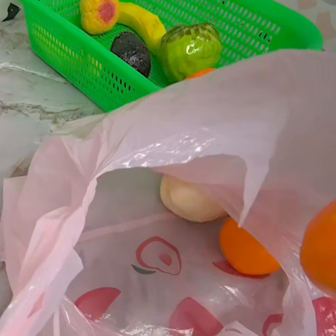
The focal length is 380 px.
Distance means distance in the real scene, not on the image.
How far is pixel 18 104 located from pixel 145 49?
18.3cm

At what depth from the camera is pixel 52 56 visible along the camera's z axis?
0.563 m

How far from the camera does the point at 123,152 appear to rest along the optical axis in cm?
22.0

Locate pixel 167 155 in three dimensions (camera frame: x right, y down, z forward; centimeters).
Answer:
(-0.2, -0.6, 23.4)

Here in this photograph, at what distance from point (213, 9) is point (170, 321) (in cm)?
44.9

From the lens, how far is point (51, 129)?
1.634ft

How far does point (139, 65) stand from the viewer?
55.1cm

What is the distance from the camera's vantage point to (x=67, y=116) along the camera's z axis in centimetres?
52.4

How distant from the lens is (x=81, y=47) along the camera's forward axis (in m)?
0.491

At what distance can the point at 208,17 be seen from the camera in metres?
0.657

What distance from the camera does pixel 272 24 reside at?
2.008 feet

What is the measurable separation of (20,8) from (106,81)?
1.110 ft

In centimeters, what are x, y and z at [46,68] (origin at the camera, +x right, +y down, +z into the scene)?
(-18.4, -14.6, 58.9)

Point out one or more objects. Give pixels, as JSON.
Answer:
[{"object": "pale round fruit", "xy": [190, 200]}]

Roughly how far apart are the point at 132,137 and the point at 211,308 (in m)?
0.220
